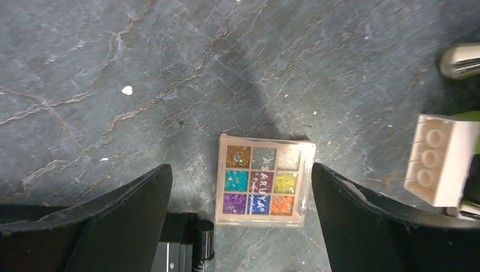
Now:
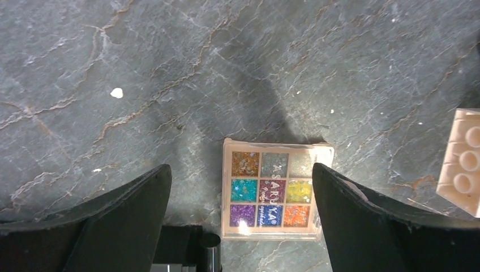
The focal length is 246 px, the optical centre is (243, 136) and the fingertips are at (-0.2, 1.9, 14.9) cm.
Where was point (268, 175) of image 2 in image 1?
[258, 167]
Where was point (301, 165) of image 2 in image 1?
[288, 159]
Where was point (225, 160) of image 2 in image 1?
[220, 153]
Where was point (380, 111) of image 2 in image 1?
[356, 114]
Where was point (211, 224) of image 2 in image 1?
[205, 211]
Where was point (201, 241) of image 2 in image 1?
[196, 226]
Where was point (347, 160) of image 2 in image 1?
[327, 156]
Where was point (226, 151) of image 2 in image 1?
[222, 145]
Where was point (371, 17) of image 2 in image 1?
[348, 34]
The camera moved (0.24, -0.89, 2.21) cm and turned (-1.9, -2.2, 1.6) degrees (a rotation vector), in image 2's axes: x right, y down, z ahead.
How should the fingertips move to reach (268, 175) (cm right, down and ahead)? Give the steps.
Match in image 1: (258, 167)
Lens distortion: small
With the camera's turn undone = (258, 167) rotated by (1.9, 2.2, -1.6) degrees = (268, 158)
Shift in y = 158 - 175 = -17 px
Pixels from centre = 158 - 136 = 22 px
Depth = (focal length · move down - pixels from centre · move ahead) / shift = (246 · (-0.89) - 22 · 2.21) / (-17) = (-218.94 - 48.62) / (-17) = -267.56 / (-17) = 15.7 cm
Right of the camera = (x - centre x) · depth / focal length = (268 - 243) · 15.7 / 246 = 1.6 cm
Down from the camera = (y - centre y) · depth / focal length = (175 - 136) · 15.7 / 246 = 2.5 cm
Offset = (right, down, depth) - fingertips = (1.6, 2.5, 15.7) - (-0.2, 1.9, 14.9) = (1.8, 0.6, 0.8) cm
Would the fingertips close on that exact spot? maybe
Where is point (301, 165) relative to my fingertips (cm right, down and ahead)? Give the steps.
Match in image 1: (288, 159)
Lens distortion: small
With the camera's turn undone = (288, 159) rotated by (1.9, 2.2, -1.6) degrees = (298, 150)
Shift in y = 150 - 165 = -15 px
Pixels from centre = 150 - 136 = 14 px
Depth = (focal length · move down - pixels from centre · move ahead) / shift = (246 · (-0.89) - 14 · 2.21) / (-15) = (-218.94 - 30.94) / (-15) = -249.88 / (-15) = 16.7 cm
Right of the camera = (x - centre x) · depth / focal length = (301 - 243) · 16.7 / 246 = 3.9 cm
Down from the camera = (y - centre y) · depth / focal length = (165 - 136) · 16.7 / 246 = 2.0 cm
Offset = (right, down, depth) - fingertips = (3.9, 2.0, 16.7) - (-0.2, 1.9, 14.9) = (4.1, 0.1, 1.8) cm
Would the fingertips close on that exact spot? maybe
